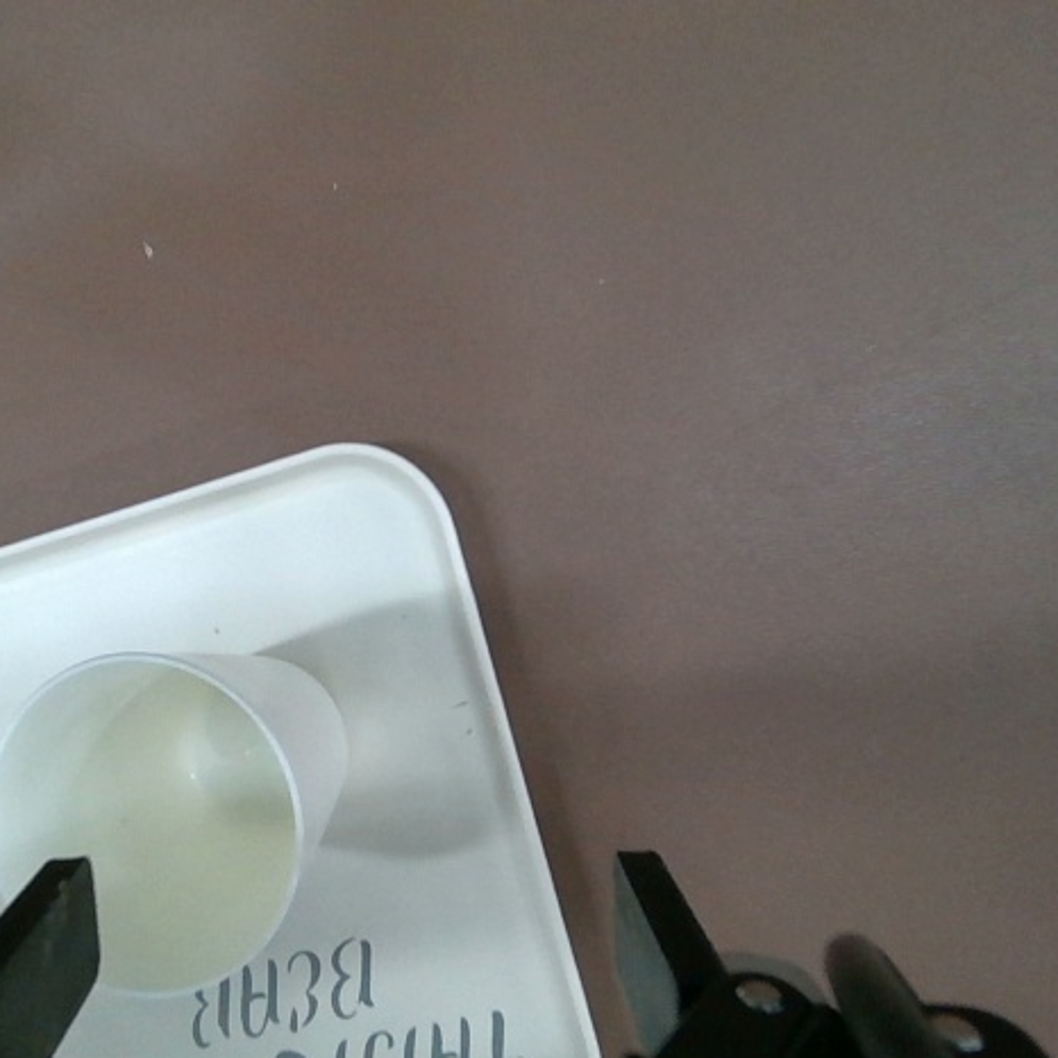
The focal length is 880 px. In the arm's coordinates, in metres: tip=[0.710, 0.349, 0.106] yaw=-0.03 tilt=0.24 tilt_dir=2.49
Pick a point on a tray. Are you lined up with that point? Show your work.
Tray: at (418, 970)
Where the gripper would land: (441, 753)
Error right in the image ≈ -0.008 m
Error up in the image ≈ -0.067 m
Image right, in the arm's axes = (cos(yaw), sin(yaw)) = (cos(-0.03), sin(-0.03)) = (1.000, -0.030)
Image up, in the arm's axes = (-sin(yaw), cos(yaw)) = (0.030, 1.000)
Move = error right × image right + error up × image up = -0.008 × (1.000, -0.030) + (-0.067) × (0.030, 1.000) = (-0.010, -0.067) m
New position = tip + move = (0.710, 0.349) + (-0.010, -0.067) = (0.700, 0.282) m
Distance to move = √((-0.010)² + (-0.067)²) = 0.068 m
Lined up (within 0.02 m)? 0.068 ≥ 0.02, so no
